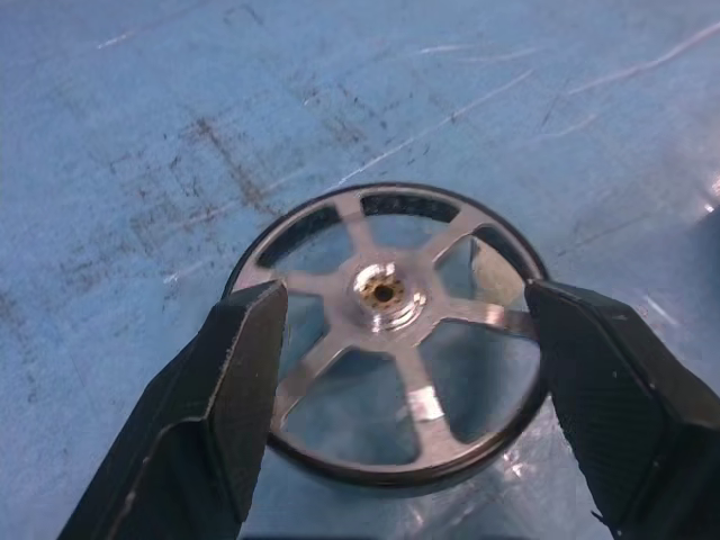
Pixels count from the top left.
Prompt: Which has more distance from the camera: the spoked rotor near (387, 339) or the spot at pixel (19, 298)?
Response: The spot at pixel (19, 298) is the more distant one.

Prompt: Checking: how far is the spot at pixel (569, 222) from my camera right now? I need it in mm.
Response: Roughly 151 mm.

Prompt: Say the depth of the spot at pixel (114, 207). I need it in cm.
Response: The camera is 15.2 cm from the spot at pixel (114, 207).

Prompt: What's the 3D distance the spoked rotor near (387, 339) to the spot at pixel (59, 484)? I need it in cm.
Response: I get 9.4 cm.

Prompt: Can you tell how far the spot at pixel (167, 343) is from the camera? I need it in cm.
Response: It's 13.1 cm away.

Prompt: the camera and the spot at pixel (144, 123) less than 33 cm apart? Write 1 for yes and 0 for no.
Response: 1

